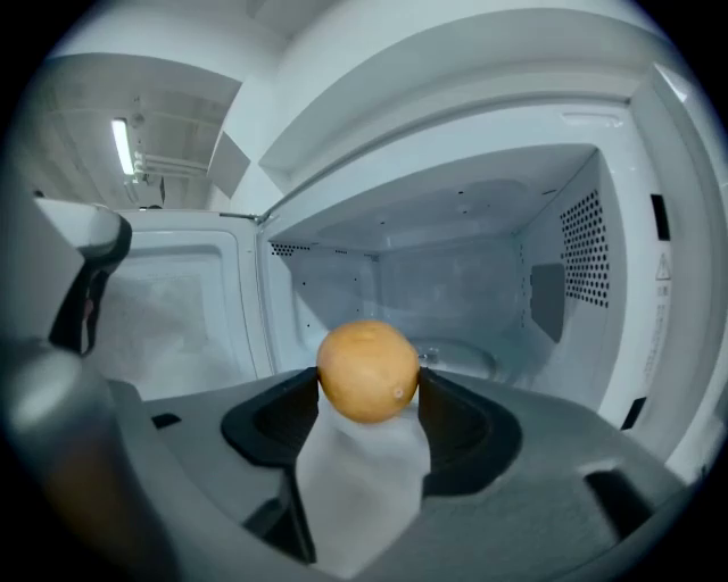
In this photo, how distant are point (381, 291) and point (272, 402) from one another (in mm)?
370

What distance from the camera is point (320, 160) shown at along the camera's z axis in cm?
57.3

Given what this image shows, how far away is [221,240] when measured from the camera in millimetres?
151

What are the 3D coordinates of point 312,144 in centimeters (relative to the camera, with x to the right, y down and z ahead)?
(-20.9, -55.8, 55.1)

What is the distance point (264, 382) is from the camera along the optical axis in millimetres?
67

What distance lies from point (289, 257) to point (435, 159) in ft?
0.640

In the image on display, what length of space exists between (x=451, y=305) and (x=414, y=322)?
90 mm

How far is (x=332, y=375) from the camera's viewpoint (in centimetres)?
8.6

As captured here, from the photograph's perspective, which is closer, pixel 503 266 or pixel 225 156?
pixel 503 266

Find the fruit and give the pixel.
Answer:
(369, 372)

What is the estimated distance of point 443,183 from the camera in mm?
101

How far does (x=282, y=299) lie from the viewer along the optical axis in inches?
8.08

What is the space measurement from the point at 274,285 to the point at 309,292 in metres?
0.063

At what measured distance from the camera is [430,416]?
7.3 cm

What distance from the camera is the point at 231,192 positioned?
29.86 inches

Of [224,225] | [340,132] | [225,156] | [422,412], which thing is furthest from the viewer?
[225,156]

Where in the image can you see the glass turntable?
(455, 363)

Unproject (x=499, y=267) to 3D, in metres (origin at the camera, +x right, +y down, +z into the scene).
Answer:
(0.249, -0.033, 0.268)

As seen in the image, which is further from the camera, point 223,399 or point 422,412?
point 422,412
